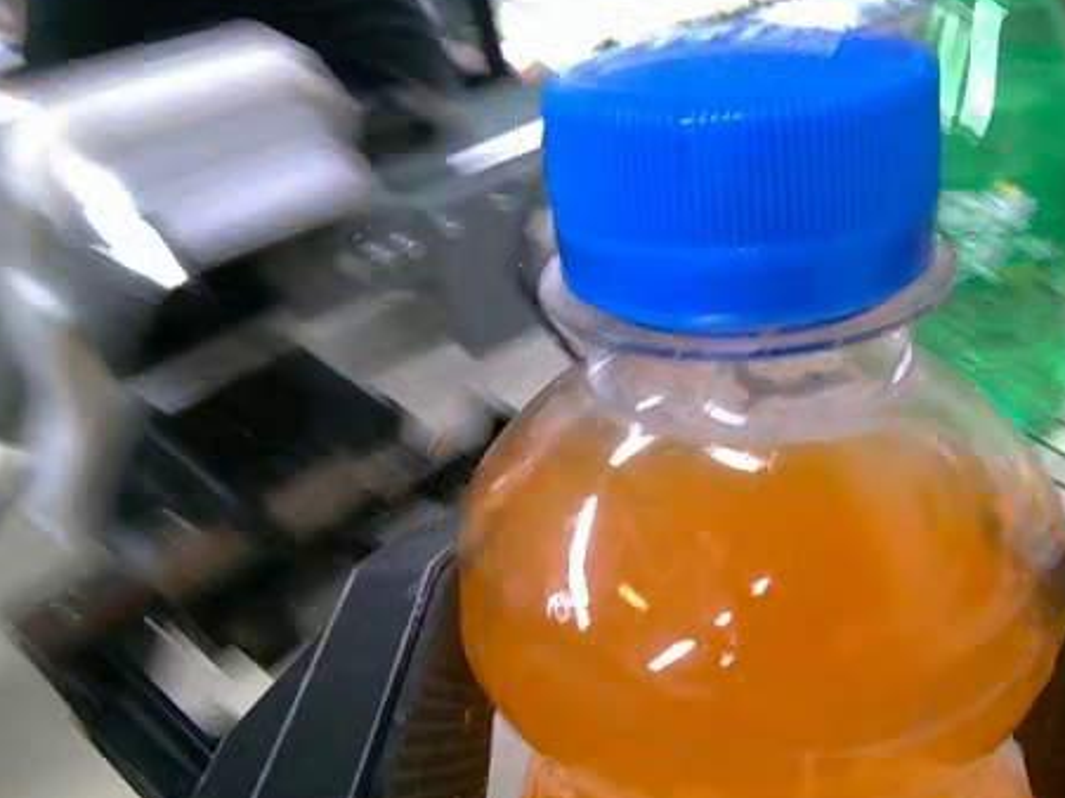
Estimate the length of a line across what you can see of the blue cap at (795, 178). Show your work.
Physical span: about 2.7 cm
Opposite edges: (547, 194), (938, 170)
Span in the image = sqrt((938 - 547)^2 + (194 - 170)^2) = 392 px
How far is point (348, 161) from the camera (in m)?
0.134
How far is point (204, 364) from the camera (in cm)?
13.8
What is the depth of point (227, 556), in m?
0.151
